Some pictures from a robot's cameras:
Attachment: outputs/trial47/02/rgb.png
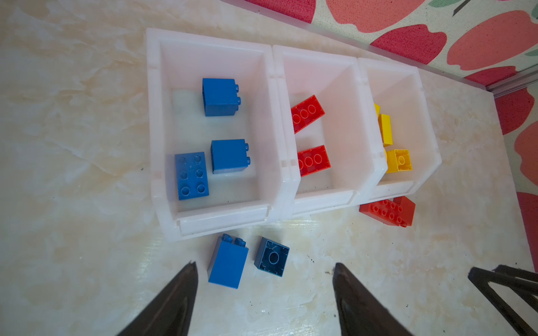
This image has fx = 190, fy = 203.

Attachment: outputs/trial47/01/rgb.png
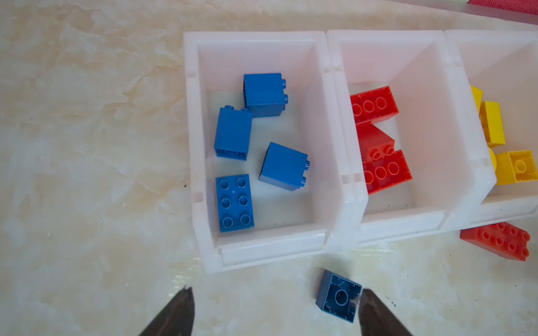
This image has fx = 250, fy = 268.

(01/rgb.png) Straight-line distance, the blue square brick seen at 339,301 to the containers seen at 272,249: 8.4 centimeters.
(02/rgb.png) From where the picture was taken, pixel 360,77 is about 23.7 centimeters away.
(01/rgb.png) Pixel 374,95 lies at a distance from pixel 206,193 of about 20.7 centimeters.
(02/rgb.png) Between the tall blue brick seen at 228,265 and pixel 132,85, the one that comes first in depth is the tall blue brick seen at 228,265.
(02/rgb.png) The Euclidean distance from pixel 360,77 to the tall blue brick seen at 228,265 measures 25.9 centimeters.
